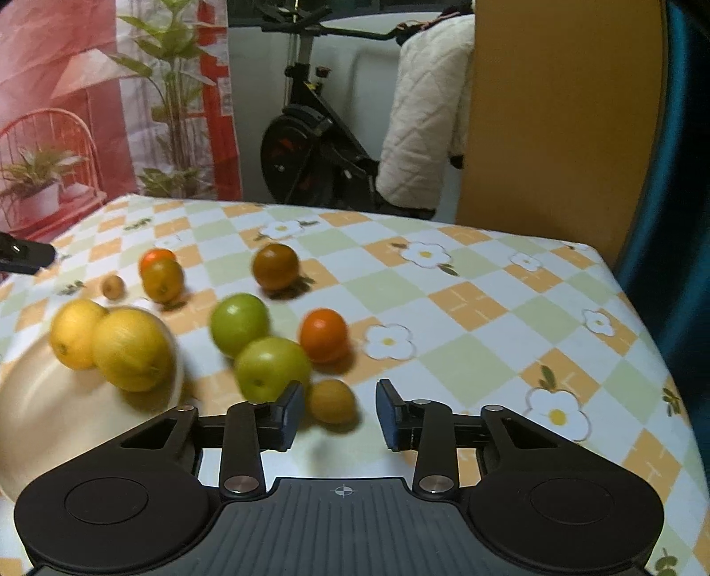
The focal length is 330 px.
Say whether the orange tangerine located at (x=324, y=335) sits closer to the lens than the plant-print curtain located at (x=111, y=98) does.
Yep.

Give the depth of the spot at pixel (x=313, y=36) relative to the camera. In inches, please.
It's 34.8 inches away.

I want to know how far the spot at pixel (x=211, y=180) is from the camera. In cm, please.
Around 105.6 centimetres.

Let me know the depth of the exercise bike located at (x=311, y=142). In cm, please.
Depth: 109.8 centimetres.

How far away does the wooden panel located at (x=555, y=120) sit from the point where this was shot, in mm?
Roughly 351 millimetres from the viewpoint.

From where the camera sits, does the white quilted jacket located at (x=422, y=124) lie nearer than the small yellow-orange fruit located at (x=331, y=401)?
Nope.

